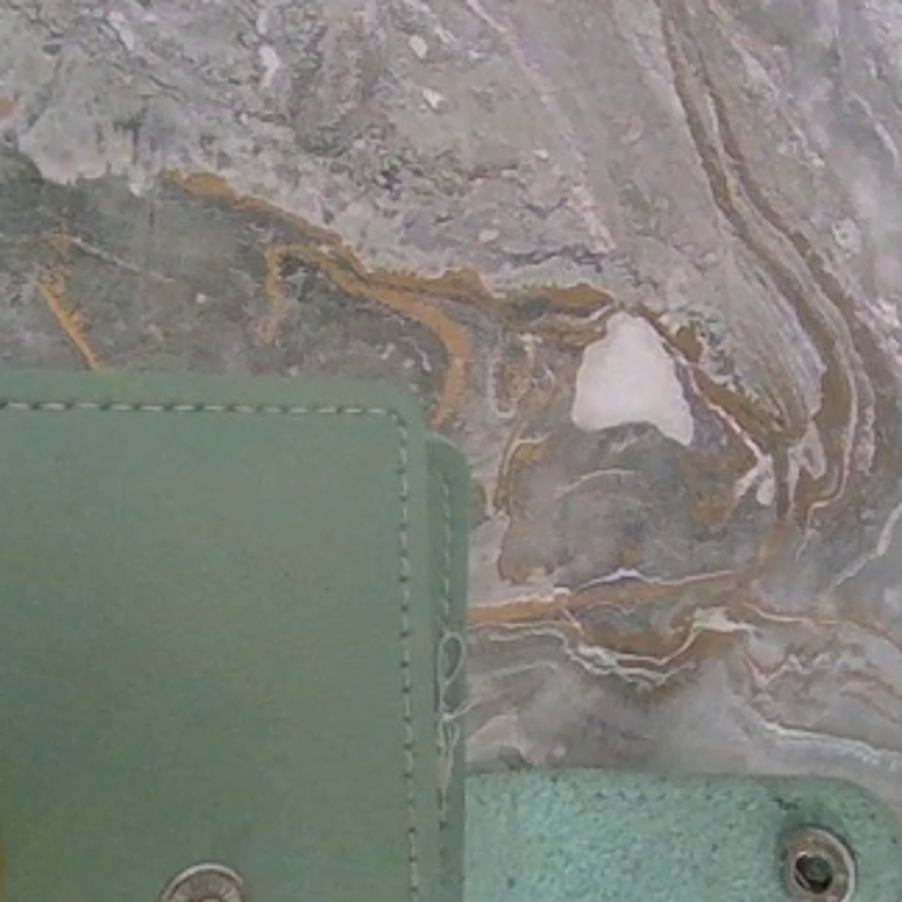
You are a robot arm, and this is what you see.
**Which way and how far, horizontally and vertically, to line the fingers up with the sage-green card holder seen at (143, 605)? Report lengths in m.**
0.036m left and 0.013m up

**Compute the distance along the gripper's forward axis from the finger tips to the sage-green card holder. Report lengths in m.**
Approximately 0.016m

